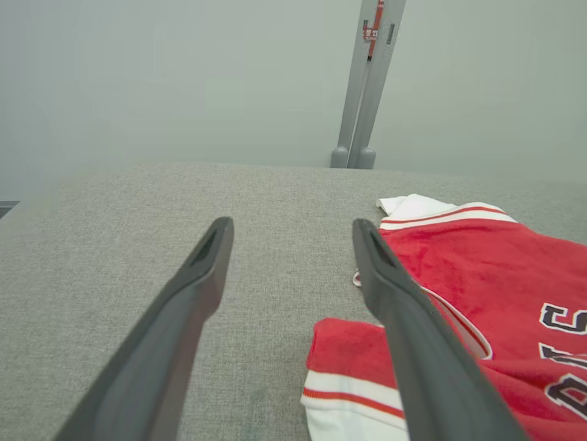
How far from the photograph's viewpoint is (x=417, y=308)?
0.071 meters

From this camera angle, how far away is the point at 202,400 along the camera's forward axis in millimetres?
182

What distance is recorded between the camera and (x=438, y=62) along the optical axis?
60.4cm

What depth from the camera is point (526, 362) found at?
175 mm

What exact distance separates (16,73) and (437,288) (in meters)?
0.824

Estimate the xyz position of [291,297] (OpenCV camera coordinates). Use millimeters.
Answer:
(-1, 60, 237)

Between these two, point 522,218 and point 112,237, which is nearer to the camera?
point 112,237

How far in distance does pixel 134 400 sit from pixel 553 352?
27.4cm

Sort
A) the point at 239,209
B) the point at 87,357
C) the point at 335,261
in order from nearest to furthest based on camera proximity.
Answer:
1. the point at 87,357
2. the point at 335,261
3. the point at 239,209

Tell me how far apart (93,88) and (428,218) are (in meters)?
0.682

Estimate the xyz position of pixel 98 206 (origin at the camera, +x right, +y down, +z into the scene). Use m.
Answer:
(-0.211, -0.015, 0.312)

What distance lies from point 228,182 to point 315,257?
15.5 cm

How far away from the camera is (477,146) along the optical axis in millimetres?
736

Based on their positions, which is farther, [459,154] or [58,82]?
[459,154]

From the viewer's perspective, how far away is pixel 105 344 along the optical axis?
0.663 ft

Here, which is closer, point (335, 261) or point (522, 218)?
point (335, 261)

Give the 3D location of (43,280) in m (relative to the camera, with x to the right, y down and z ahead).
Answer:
(-0.208, 0.051, 0.238)

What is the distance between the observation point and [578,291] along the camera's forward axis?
0.801 feet

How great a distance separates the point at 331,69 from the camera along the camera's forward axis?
1.978 ft

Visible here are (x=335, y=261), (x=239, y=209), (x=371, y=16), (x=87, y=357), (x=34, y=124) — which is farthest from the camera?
(x=34, y=124)

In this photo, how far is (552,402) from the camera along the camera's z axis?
0.173 metres

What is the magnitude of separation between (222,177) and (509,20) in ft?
2.088

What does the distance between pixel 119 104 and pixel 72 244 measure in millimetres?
470
